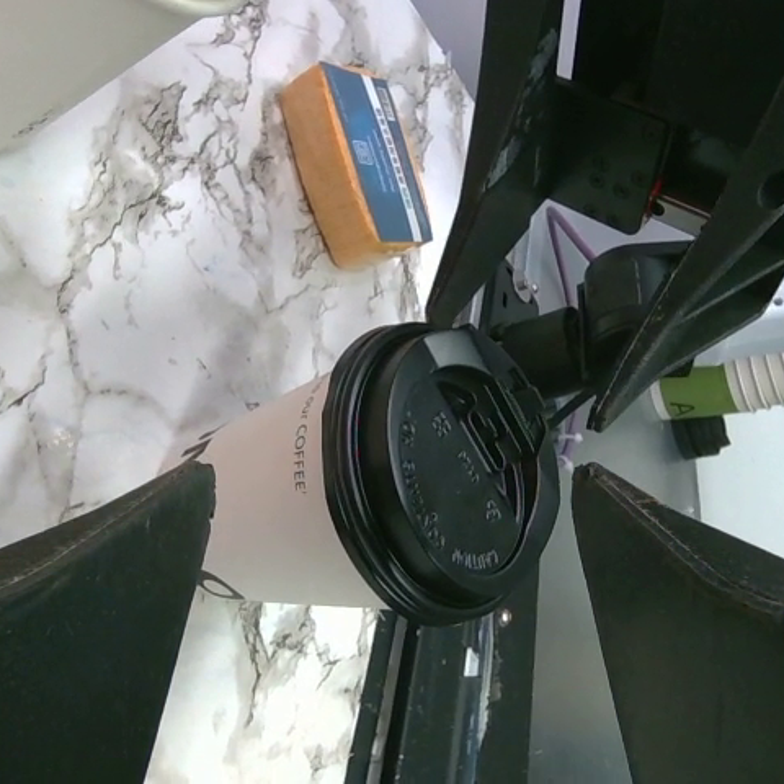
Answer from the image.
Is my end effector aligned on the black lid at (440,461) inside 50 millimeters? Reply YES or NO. YES
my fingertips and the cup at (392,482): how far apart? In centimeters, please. 0.9 centimeters
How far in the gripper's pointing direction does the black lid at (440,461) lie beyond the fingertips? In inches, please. 0.7 inches
